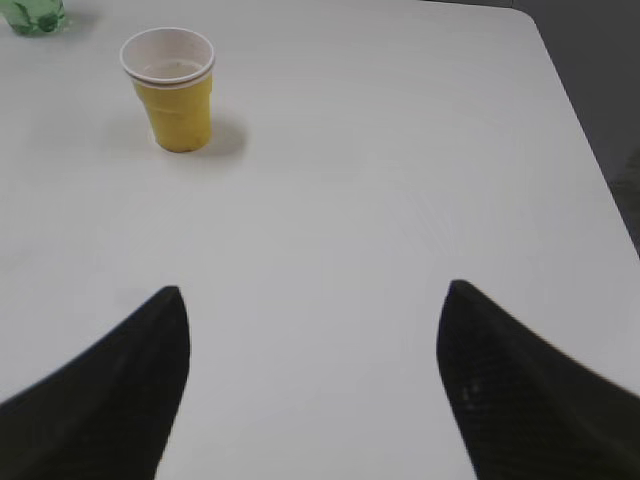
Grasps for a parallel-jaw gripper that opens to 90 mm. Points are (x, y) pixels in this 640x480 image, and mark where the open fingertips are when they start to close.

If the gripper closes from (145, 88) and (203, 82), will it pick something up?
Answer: No

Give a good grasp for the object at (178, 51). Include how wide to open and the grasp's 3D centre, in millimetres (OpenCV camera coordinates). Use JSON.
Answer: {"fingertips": [[116, 92], [229, 78]], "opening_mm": 90, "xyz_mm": [-120, -112, 403]}

